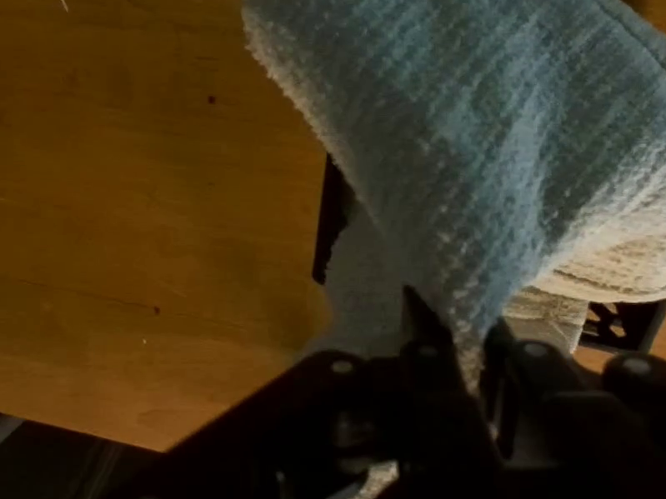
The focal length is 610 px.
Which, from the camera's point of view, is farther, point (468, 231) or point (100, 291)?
point (100, 291)

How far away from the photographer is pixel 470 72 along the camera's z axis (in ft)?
0.47

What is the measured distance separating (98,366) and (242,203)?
0.21 metres

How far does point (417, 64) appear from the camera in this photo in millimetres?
140

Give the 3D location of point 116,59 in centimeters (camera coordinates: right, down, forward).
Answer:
(-13.1, -11.5, 36.9)

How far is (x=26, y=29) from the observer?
37.4 cm

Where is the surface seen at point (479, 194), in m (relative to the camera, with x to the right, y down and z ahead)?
(0.034, -0.013, 0.140)

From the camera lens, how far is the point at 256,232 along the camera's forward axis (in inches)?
15.88

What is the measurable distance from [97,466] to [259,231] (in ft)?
2.57

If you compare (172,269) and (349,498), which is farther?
(172,269)

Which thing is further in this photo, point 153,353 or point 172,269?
point 153,353

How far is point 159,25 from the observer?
353 mm

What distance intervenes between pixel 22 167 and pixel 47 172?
19 mm

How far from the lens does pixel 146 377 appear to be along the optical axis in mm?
491

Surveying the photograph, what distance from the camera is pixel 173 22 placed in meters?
0.35

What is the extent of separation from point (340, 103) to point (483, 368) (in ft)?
0.23

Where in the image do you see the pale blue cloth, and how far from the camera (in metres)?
(493,122), 0.143 metres

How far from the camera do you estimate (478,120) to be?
142mm
